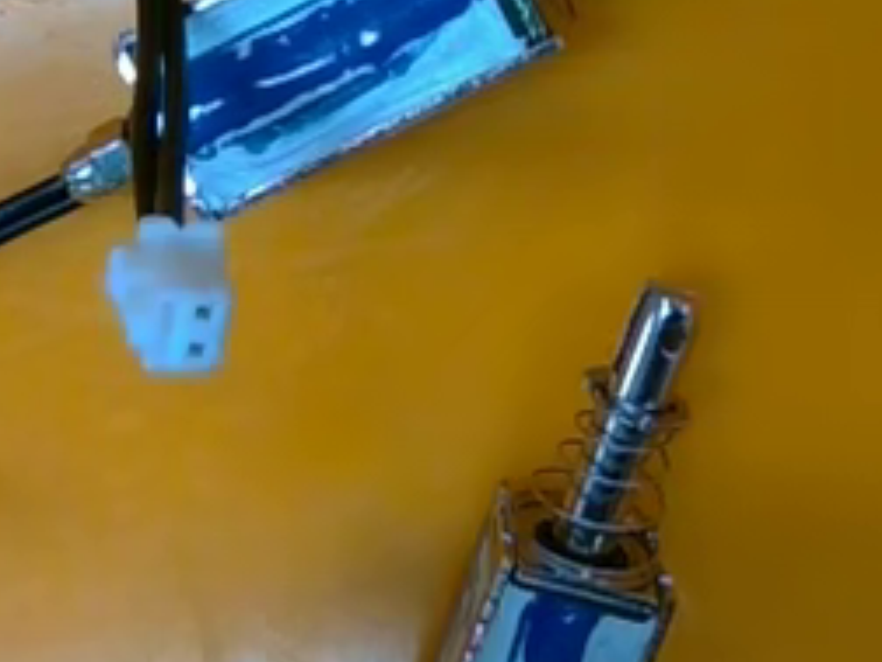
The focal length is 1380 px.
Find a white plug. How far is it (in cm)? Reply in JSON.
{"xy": [173, 295], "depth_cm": 12.2}
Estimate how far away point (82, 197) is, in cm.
11.3
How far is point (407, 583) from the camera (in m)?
0.13
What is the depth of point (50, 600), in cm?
12.9
